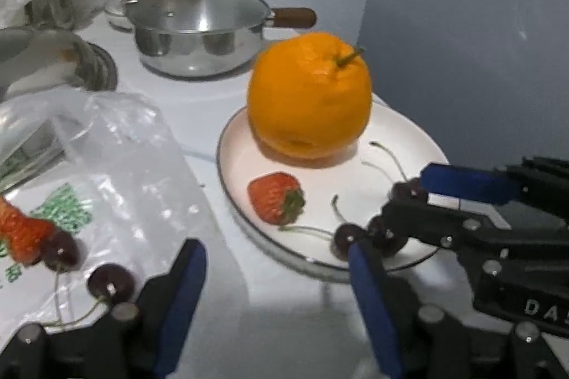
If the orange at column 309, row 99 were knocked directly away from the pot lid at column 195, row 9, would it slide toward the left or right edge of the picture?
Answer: Right.
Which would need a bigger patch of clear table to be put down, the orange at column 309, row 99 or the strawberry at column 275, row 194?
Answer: The orange.
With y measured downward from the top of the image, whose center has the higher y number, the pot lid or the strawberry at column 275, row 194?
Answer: The strawberry.
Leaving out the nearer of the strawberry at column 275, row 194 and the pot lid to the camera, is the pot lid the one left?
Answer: Yes.
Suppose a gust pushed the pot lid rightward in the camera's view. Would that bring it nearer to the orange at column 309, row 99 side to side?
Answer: Yes.
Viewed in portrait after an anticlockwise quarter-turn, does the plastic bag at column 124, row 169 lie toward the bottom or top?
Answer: Bottom.
